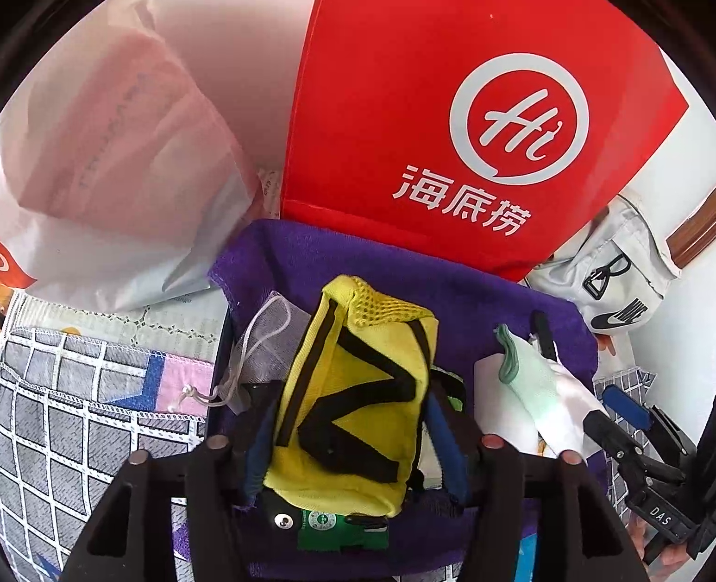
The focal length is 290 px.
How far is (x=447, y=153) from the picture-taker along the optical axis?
136 millimetres

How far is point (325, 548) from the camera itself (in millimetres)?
114

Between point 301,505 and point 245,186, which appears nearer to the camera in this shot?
point 301,505

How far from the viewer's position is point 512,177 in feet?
0.47

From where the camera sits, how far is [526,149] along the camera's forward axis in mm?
124

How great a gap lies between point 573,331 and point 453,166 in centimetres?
22.6

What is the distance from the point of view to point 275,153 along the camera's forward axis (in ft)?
0.68

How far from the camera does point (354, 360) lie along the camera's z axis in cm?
10.2

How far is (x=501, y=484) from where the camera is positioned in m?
0.05

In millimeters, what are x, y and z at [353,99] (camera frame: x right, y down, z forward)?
(-2, -92, 114)

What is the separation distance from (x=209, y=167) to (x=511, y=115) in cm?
15.8

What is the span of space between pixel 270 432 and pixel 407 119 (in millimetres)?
148

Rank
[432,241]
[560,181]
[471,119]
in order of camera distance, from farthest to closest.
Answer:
[432,241] → [560,181] → [471,119]

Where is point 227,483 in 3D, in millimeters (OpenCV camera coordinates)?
(-36, 52, 58)

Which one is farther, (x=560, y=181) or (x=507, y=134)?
(x=560, y=181)

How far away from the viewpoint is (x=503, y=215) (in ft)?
0.56

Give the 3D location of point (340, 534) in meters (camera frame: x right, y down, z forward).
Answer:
(-0.010, 0.140, 0.121)

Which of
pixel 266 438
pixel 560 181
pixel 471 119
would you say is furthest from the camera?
pixel 560 181

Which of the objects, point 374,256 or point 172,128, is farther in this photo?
point 374,256

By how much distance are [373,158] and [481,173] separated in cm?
6.3

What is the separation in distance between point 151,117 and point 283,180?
9.5 centimetres

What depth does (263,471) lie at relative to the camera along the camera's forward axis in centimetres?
7.5

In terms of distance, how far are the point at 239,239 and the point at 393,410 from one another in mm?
128
